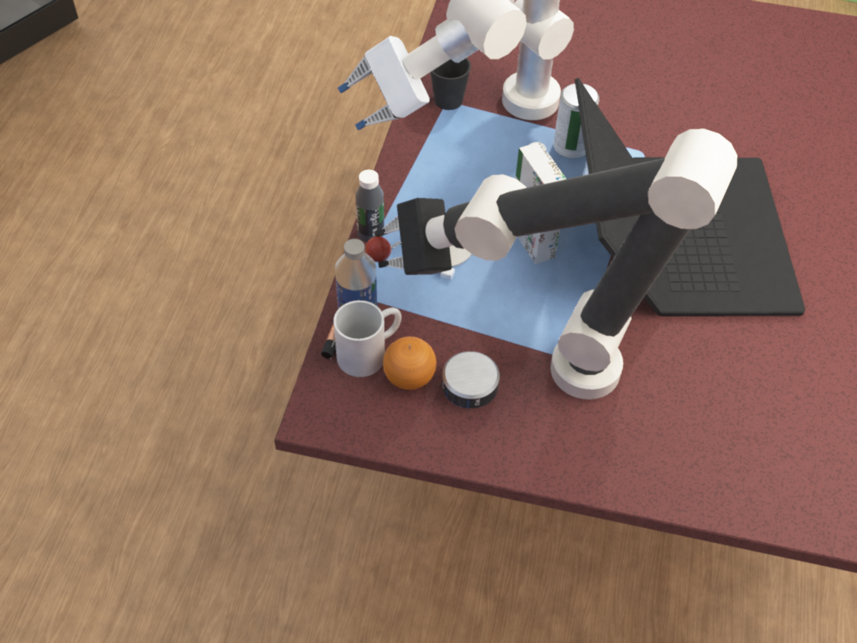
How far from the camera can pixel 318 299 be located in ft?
8.14

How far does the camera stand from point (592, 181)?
4.329ft

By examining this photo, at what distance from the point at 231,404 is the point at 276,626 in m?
0.51

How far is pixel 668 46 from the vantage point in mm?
2100

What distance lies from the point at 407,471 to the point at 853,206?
927 millimetres

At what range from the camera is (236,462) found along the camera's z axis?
87.30 inches

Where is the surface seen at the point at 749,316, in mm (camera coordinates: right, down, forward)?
(509, -8, 1695)

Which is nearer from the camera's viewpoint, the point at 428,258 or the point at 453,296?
the point at 428,258

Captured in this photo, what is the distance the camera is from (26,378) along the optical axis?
7.659 ft

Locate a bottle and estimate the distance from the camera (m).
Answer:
(356, 275), 1.577 m

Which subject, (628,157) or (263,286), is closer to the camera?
(628,157)

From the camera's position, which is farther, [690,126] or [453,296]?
[690,126]

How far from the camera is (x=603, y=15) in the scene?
7.074ft

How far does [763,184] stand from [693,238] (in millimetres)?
189

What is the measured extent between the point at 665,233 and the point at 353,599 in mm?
1071

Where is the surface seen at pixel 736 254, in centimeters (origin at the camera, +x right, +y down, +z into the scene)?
(50.7, -11.0, 176.0)

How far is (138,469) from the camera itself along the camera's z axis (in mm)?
2204

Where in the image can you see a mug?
[362, 326]

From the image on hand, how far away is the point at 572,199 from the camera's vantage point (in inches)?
52.55
